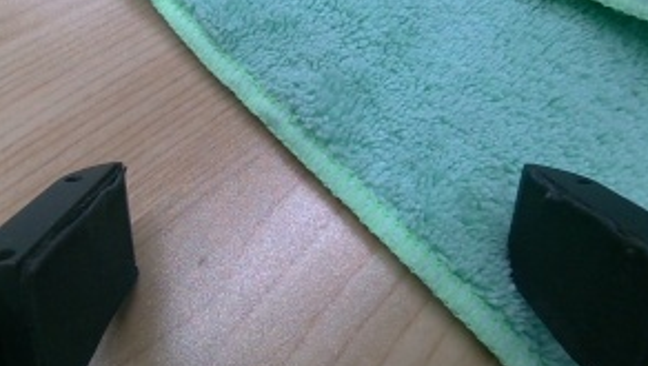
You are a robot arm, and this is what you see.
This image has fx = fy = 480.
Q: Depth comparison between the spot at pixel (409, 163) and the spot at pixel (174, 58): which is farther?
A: the spot at pixel (174, 58)
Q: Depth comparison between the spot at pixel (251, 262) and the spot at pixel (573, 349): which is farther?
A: the spot at pixel (251, 262)
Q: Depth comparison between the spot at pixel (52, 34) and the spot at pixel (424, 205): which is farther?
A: the spot at pixel (52, 34)
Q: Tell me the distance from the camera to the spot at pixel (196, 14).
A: 0.112 metres
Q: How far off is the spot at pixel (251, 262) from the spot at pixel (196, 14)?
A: 0.060 metres
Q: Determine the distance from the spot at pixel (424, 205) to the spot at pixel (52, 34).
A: 0.105 metres
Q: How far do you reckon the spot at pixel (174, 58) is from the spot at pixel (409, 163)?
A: 0.065 metres
